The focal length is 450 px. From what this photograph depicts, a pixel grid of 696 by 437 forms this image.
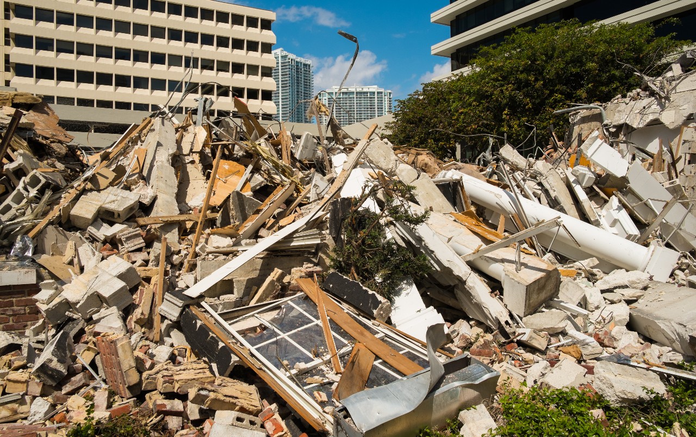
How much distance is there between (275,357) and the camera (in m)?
4.32

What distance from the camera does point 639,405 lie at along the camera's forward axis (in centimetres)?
412

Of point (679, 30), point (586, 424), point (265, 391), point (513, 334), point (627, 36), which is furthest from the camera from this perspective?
point (679, 30)

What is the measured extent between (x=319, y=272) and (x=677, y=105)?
867 centimetres

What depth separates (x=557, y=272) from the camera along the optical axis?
589cm

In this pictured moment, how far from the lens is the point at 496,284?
20.7 ft

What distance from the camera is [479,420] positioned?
147 inches

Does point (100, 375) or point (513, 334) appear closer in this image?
point (100, 375)

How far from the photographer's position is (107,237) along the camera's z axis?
637 cm

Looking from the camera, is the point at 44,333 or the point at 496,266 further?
the point at 496,266

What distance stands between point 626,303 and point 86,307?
6.93m

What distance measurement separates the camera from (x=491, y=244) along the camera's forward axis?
6.21 metres

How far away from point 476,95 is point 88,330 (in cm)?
1653

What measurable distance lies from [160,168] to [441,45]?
34299mm

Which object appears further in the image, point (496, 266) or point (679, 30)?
point (679, 30)

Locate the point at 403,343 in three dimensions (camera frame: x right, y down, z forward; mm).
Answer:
(586, 1323, 4777)

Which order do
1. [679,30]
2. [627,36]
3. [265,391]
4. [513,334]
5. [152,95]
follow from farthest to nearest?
[152,95], [679,30], [627,36], [513,334], [265,391]

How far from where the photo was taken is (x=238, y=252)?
5.98 meters

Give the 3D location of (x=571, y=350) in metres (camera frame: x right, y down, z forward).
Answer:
(2.58, 1.52, 5.18)

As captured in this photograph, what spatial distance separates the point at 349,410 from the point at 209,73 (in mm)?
39251

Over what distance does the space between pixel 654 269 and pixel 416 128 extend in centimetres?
1564

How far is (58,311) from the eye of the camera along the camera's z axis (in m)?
5.14

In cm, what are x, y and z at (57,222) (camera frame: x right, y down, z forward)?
(-410, 6, 635)
